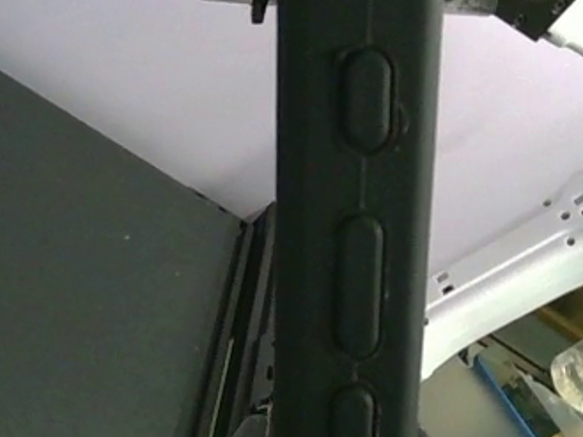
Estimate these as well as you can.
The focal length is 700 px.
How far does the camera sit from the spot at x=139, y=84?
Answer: The camera is 28.4 inches from the spot at x=139, y=84.
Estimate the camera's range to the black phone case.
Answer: Its depth is about 2.3 inches.
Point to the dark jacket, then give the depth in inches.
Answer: I can't tell, because I don't see any dark jacket.
